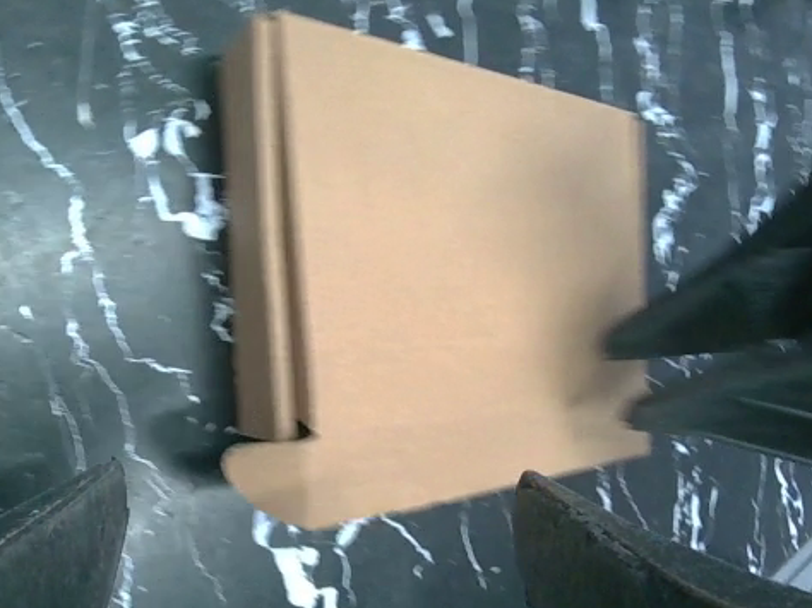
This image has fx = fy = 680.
What is the lateral distance, with direction, from the gripper tips to the plain brown corrugated-cardboard paper box at (435, 226)?
4.0 cm right.
How far to go forward till I'm level with the plain brown corrugated-cardboard paper box at (435, 226)?
11.4 cm.
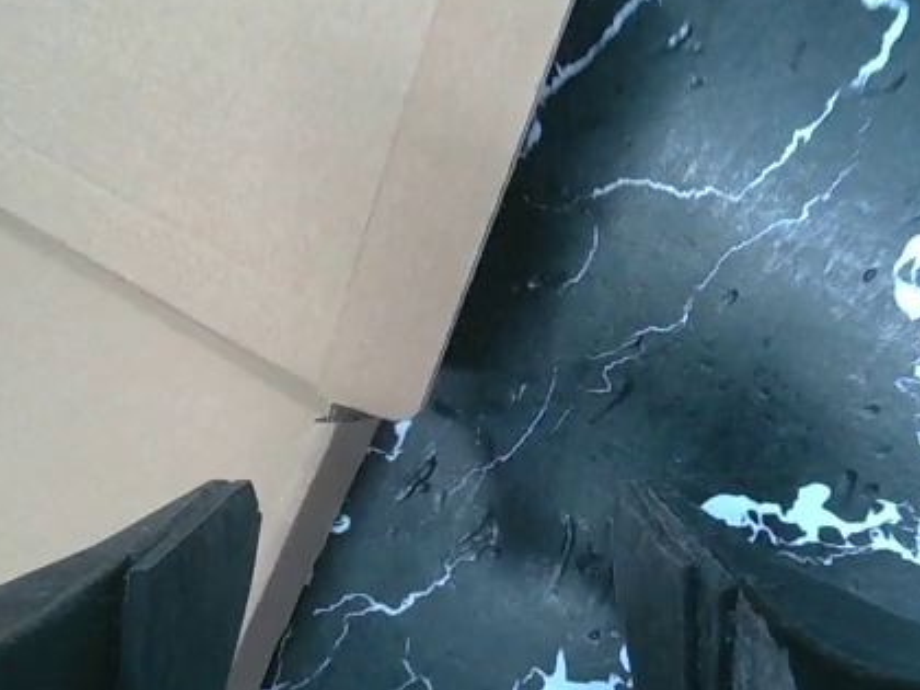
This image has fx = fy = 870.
What is the lateral distance, with direction, from the gripper tips to the plain brown corrugated-cardboard paper box at (198, 117)?
5.0 cm left.
How far to go forward till I'm level with the plain brown corrugated-cardboard paper box at (198, 117)?
8.4 cm.
